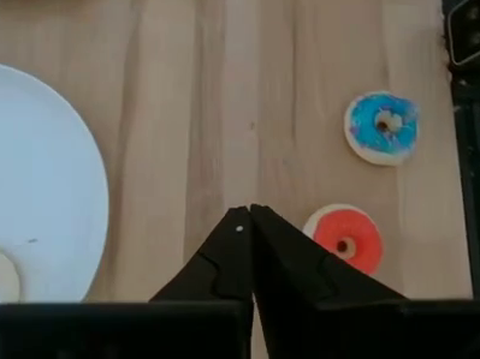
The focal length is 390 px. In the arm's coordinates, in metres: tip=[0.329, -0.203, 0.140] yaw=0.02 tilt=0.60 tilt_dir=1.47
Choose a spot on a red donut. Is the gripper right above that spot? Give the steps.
Red donut: at (347, 243)
Where the gripper would land: (208, 232)
Offset right in the image ≈ 0.088 m
Offset up in the image ≈ -0.007 m
Image right, in the arm's axes = (cos(yaw), sin(yaw)) = (cos(0.02), sin(0.02)) = (1.000, 0.020)
Image up, in the arm's axes = (-sin(yaw), cos(yaw)) = (-0.020, 1.000)
Move = offset right × image right + offset up × image up = 0.088 × (1.000, 0.020) + (-0.007) × (-0.020, 1.000) = (0.088, -0.005) m
Target = tip + move = (0.329, -0.203) + (0.088, -0.005) = (0.417, -0.208) m
Length of the move = √(0.088² + (-0.005)²) = 0.088 m
Lined up (within 0.02 m)? 0.088 ≥ 0.02, so no
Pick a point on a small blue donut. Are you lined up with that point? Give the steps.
Small blue donut: at (383, 126)
Where the gripper would land: (208, 232)
Offset right in the image ≈ 0.114 m
Offset up in the image ≈ 0.067 m
Image right, in the arm's axes = (cos(yaw), sin(yaw)) = (cos(0.02), sin(0.02)) = (1.000, 0.020)
Image up, in the arm's axes = (-sin(yaw), cos(yaw)) = (-0.020, 1.000)
Move = offset right × image right + offset up × image up = 0.114 × (1.000, 0.020) + 0.067 × (-0.020, 1.000) = (0.113, 0.069) m
Target = tip + move = (0.329, -0.203) + (0.113, 0.069) = (0.442, -0.134) m
Length of the move = √(0.113² + 0.069²) = 0.132 m
Lined up (within 0.02 m)? 0.132 ≥ 0.02, so no
